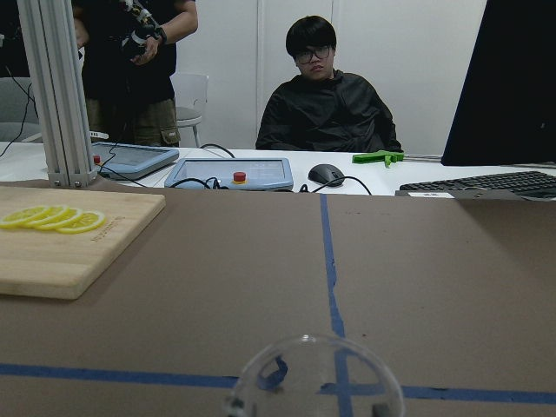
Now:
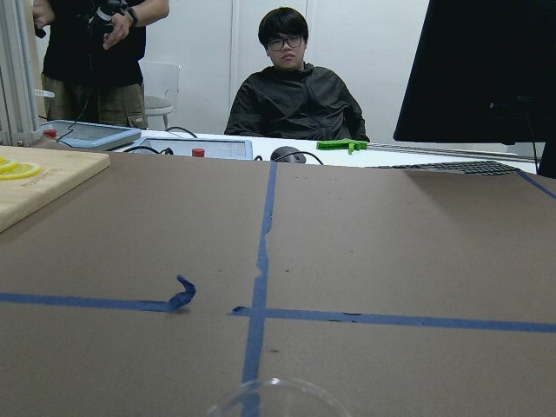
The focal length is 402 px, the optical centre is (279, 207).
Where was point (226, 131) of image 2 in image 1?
[257, 143]
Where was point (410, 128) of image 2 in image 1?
[459, 152]
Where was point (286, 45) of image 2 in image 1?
[314, 57]
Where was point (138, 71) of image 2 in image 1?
[170, 87]
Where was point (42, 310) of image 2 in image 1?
[139, 391]
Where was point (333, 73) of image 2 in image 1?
[363, 79]
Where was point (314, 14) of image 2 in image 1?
[340, 15]
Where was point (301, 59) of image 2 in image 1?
[331, 68]
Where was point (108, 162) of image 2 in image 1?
[164, 204]
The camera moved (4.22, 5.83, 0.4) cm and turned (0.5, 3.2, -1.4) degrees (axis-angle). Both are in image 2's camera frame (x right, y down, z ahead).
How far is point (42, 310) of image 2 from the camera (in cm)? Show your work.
Same point in image 1: (139, 391)
Lens distortion: small
With the camera's turn undone = (139, 391) rotated by (-0.5, -3.2, 1.4) degrees = (108, 395)
Parallax in y = 395 - 310 = 85 px
Pixels from centre = 395 - 207 = 188 px
Depth = (focal length * move down - pixels from centre * move ahead) / parallax = (402 * 5.83 - 188 * 0.4) / 85 = (2343.66 - 75.2) / 85 = 2268.46 / 85 = 26.7 cm
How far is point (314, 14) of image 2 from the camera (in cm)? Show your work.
Same point in image 1: (340, 15)
Lens distortion: small
With the camera's turn undone = (340, 15) rotated by (-0.5, -3.2, 1.4) degrees = (322, 22)
Parallax in x = 322 - 314 = 8 px, too small to triangulate
Estimated depth: about 230.9 cm
